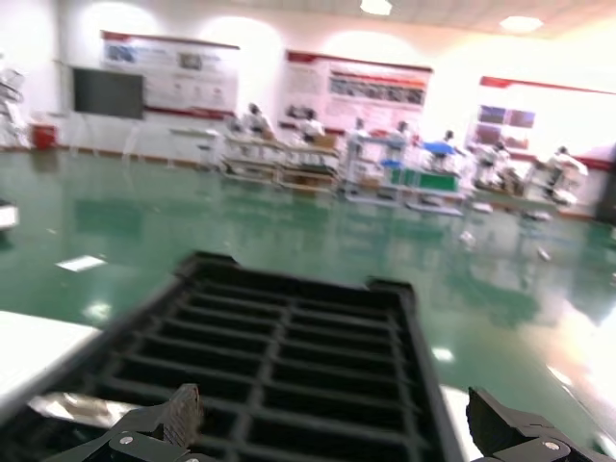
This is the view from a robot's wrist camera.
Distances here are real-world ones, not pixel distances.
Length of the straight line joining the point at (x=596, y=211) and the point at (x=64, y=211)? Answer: 7488mm.
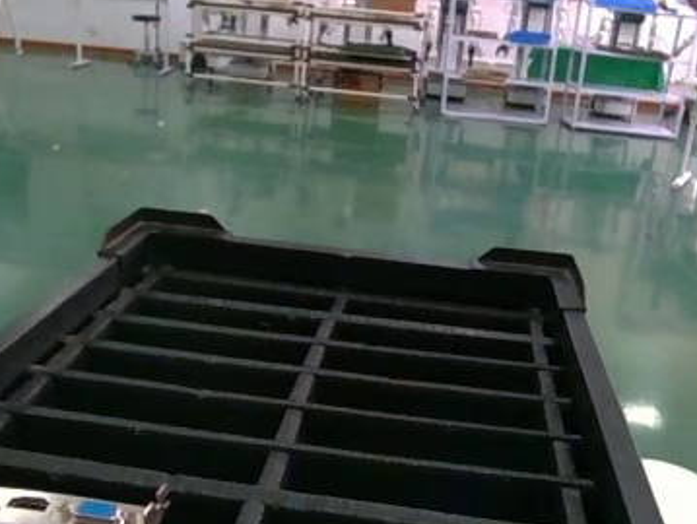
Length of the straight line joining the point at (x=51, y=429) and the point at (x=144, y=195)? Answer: 3351mm.
